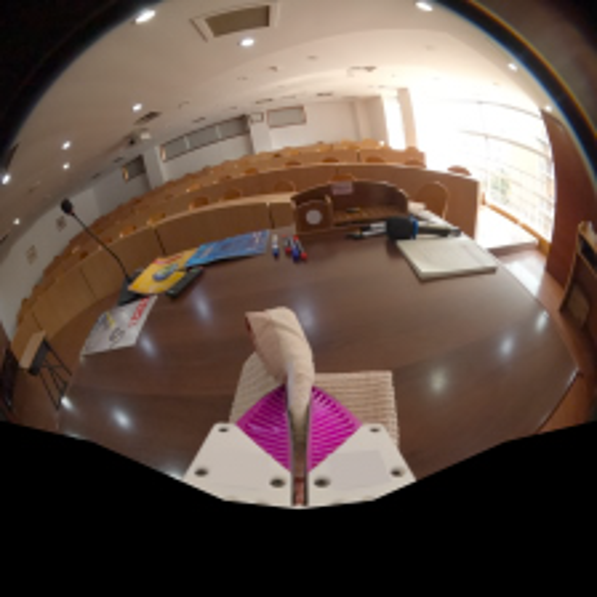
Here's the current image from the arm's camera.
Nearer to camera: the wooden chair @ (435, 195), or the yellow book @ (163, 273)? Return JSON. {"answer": "yellow book"}
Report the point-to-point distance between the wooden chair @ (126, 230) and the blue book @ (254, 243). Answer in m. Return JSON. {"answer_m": 4.069}
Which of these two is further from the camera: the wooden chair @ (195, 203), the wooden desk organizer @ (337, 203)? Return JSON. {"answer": "wooden chair"}
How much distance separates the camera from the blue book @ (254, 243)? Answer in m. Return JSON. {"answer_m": 0.755}
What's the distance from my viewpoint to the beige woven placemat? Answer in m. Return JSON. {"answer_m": 0.279}
